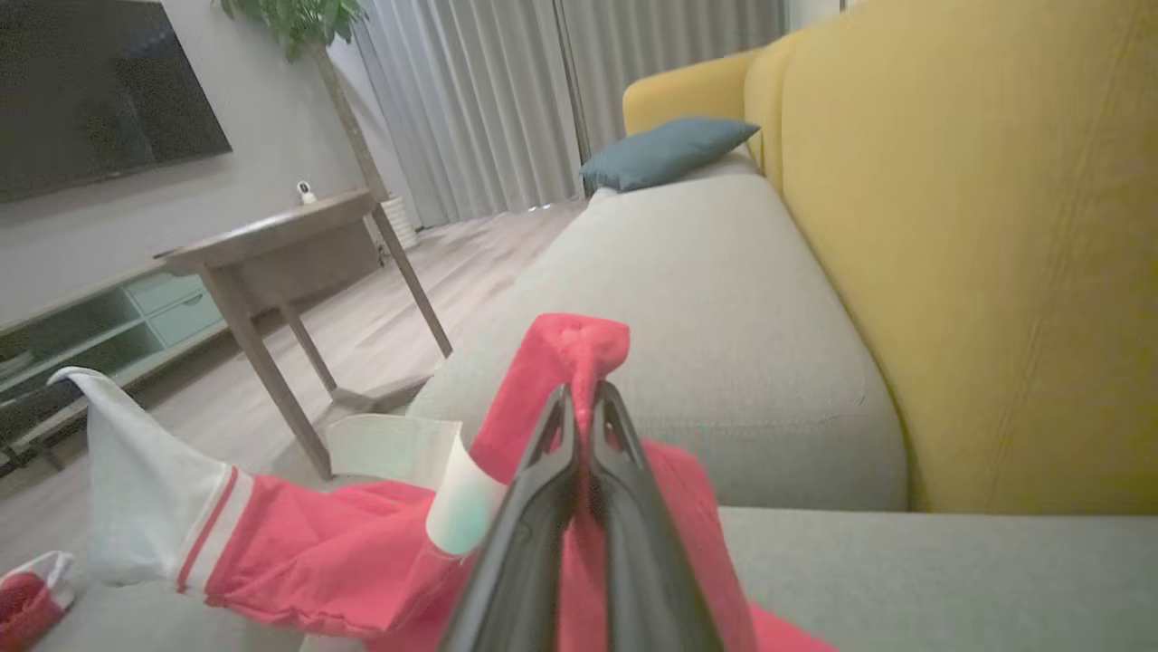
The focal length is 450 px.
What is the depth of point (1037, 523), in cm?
25.0
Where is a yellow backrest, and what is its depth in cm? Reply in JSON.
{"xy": [954, 114], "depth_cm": 30.4}
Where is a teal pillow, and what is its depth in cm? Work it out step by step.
Location: (657, 155)
Edge pixels: (587, 182), (746, 123)
Size in pixels = √((746 - 587)² + (182 - 123)²) = 170 px
Actual size ≈ 54.7 cm
Distance = focal length × actual size / size in pixels = 450 × 54.7 / 170 = 144.8 cm
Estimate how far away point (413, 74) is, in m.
3.387
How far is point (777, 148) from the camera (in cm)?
126.0
